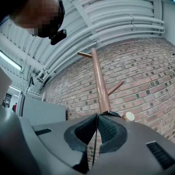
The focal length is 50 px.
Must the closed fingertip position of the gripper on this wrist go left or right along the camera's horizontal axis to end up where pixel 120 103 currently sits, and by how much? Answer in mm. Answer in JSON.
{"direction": "right", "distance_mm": 277}

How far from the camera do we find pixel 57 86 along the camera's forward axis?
1.174 metres

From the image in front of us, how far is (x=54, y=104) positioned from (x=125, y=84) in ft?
2.606

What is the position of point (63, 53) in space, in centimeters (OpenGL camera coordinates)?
(-67.2, 91.1, -123.2)

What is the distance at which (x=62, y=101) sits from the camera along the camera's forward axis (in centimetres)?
87.3

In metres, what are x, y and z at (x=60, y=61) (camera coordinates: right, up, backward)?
(-0.656, 0.607, -1.127)

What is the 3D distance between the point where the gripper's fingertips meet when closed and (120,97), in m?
0.419

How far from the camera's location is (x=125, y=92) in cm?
39.4

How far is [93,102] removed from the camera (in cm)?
54.1

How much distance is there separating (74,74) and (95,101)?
0.662 meters

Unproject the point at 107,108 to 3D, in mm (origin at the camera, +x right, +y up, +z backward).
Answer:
(57, -62, -139)

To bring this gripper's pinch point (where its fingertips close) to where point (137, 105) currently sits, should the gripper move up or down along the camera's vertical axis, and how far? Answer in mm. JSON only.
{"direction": "down", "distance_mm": 101}

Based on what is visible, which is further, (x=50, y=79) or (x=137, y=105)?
(x=50, y=79)

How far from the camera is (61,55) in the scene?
4.141 feet

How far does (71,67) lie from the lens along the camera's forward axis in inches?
45.35

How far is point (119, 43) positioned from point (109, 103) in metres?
1.168

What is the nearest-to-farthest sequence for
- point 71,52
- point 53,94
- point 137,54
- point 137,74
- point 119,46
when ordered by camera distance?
point 137,74, point 137,54, point 119,46, point 71,52, point 53,94

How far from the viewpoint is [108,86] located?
51.6cm

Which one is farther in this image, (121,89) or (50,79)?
(50,79)

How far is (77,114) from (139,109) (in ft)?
2.163

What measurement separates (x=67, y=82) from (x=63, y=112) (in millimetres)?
565

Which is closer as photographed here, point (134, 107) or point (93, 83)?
point (134, 107)

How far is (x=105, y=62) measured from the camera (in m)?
0.668

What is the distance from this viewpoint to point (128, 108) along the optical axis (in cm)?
33.3

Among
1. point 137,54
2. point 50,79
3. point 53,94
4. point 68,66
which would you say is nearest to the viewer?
point 137,54

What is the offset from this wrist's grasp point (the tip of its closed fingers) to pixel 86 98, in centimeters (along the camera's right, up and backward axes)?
(-2.4, -7.8, -50.3)

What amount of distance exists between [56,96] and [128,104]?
4.015 feet
